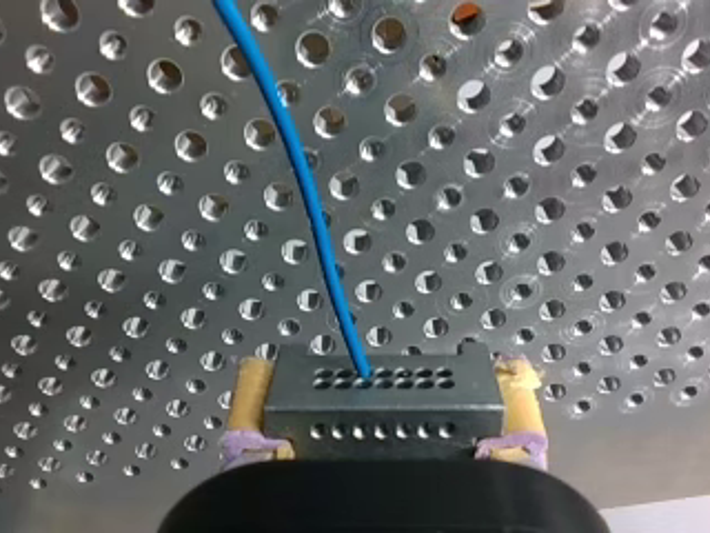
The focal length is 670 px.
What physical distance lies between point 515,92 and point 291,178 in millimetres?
67

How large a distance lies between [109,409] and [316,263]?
0.103 m

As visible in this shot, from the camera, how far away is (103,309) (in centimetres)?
22.7

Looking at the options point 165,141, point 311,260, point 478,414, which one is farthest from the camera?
point 311,260

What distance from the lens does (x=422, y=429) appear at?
0.108m

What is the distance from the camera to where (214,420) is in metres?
0.259

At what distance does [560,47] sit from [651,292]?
9.1cm

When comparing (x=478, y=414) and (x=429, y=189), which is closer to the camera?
(x=478, y=414)

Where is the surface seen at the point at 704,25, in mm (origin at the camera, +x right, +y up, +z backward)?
(90, 62, -171)

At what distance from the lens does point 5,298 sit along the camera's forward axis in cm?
22.3

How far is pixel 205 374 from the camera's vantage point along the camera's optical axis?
0.241m

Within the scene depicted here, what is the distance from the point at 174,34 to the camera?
0.174 m

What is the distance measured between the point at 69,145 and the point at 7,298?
0.064 metres

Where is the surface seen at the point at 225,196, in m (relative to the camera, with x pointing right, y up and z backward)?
(-0.038, 0.021, -0.200)

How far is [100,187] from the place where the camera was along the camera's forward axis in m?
0.202

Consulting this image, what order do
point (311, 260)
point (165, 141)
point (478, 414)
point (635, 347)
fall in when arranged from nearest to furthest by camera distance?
point (478, 414)
point (165, 141)
point (311, 260)
point (635, 347)

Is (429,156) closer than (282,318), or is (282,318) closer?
(429,156)

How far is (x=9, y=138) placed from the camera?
19.1 centimetres

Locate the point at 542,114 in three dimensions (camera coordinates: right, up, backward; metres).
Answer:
(0.052, 0.042, -0.184)

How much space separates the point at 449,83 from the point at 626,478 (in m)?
0.189

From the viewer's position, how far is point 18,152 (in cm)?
19.3

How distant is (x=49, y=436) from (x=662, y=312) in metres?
0.230

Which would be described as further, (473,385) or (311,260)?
(311,260)
